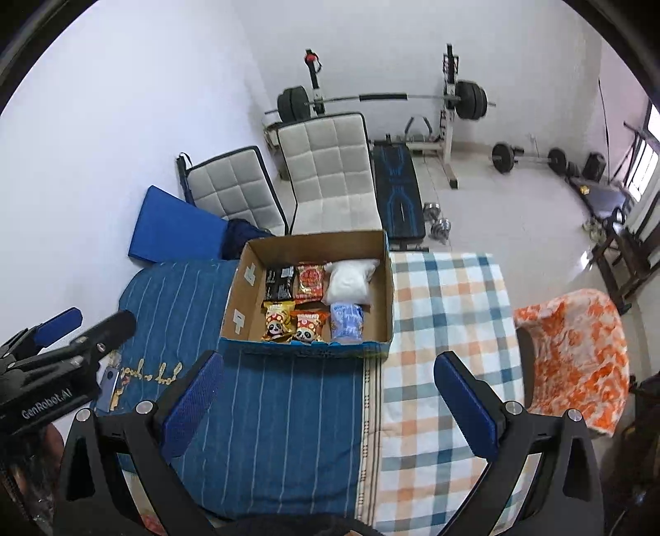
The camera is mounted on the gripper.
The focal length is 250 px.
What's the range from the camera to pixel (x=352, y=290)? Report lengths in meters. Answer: Around 0.538 meters
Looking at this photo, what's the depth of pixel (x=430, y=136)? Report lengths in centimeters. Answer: Around 186.8 centimeters
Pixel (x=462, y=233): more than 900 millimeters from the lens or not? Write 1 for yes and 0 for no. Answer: 1
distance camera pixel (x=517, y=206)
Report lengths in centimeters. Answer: Around 156.2 centimeters
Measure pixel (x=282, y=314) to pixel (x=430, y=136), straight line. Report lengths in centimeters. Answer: Around 213.8 centimeters
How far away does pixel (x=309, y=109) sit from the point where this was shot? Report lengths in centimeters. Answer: Around 159.7 centimeters
